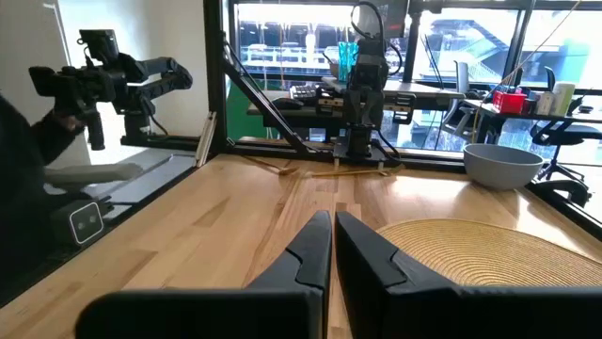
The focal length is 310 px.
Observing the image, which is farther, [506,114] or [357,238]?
[506,114]

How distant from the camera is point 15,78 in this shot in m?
2.08

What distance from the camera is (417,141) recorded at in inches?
121.95

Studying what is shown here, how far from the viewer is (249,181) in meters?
0.62

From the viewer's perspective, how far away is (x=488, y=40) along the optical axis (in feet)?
10.31

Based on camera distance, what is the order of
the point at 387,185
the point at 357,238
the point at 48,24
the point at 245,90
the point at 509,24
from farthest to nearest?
the point at 509,24 > the point at 48,24 > the point at 245,90 > the point at 387,185 > the point at 357,238

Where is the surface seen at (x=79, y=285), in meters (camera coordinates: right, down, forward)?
(-0.242, 0.123, 0.326)

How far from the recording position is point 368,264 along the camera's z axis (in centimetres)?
6.8

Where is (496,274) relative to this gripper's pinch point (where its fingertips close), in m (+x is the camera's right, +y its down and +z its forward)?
(0.223, 0.108, 0.263)

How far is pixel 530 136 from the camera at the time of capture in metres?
2.98

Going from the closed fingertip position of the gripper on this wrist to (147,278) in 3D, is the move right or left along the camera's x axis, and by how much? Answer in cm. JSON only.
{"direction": "left", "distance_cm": 18.9}

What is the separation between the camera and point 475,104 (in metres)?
2.46

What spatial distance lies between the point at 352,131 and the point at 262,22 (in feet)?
9.82

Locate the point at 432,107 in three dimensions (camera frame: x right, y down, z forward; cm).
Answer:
(45.3, -22.5, 109.3)

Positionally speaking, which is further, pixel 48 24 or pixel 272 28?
pixel 272 28

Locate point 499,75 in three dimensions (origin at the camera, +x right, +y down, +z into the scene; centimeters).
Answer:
(206.0, -100.7, 322.0)

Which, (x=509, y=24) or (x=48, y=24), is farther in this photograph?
(x=509, y=24)

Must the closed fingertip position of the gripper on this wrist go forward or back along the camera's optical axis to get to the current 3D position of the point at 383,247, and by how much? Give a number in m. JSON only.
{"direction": "back", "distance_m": 0.032}

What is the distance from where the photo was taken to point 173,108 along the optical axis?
3.24 m

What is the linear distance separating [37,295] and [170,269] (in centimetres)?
12.7

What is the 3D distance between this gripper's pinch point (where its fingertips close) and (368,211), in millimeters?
430

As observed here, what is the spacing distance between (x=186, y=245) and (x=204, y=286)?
0.291 ft

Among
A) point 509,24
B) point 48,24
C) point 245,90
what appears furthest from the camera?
point 509,24

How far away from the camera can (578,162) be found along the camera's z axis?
3.17 m

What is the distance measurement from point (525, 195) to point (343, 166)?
0.38 metres

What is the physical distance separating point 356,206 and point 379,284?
1.592 ft

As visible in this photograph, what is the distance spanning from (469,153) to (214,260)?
575 millimetres
